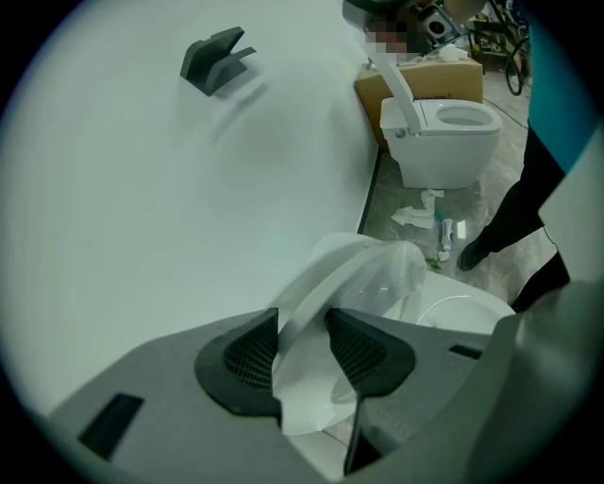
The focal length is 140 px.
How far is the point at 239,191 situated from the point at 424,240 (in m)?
0.936

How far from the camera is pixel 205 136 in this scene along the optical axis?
0.241m

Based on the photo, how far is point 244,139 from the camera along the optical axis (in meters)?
0.307

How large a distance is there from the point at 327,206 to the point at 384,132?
47.2cm

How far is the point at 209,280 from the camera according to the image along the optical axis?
312 mm

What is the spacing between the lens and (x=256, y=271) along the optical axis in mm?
409

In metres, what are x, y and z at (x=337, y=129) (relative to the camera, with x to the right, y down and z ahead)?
(0.155, -0.524, 0.557)

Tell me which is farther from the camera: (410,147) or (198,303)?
(410,147)

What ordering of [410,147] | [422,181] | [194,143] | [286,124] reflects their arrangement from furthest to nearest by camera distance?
1. [422,181]
2. [410,147]
3. [286,124]
4. [194,143]

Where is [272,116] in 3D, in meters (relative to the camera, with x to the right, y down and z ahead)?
(-0.095, -0.370, 0.340)

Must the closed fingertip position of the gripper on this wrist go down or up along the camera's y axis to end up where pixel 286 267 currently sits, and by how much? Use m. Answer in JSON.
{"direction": "down", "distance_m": 0.041}

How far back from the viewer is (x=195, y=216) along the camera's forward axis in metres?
0.270

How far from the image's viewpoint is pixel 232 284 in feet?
1.182

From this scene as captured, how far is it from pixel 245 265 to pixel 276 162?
0.314m

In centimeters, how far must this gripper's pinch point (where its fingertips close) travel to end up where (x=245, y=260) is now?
31.9

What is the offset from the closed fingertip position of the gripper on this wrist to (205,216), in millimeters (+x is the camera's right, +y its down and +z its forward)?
(-233, -111, 175)

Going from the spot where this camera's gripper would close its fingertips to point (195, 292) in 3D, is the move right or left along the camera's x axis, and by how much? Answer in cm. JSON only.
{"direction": "left", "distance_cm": 27.3}

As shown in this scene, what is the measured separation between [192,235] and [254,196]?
0.604 feet

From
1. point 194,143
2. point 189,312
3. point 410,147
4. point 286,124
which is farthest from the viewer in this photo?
point 410,147

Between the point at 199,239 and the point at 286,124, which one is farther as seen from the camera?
the point at 286,124

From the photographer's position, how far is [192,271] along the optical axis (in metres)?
0.281

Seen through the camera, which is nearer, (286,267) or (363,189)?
(286,267)

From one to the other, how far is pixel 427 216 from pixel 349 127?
27.04 inches

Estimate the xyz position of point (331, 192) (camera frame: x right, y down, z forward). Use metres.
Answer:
(0.121, -0.215, 0.604)

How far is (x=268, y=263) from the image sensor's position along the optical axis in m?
0.435

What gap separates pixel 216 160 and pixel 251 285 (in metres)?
0.351

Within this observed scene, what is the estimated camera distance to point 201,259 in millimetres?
293
